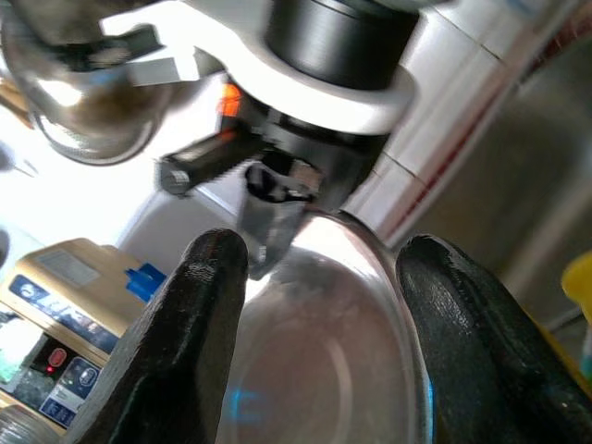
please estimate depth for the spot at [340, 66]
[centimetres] 11.4
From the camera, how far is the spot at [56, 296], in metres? 0.346
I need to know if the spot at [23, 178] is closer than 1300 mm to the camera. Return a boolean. True
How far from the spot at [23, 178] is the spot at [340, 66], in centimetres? 58.3
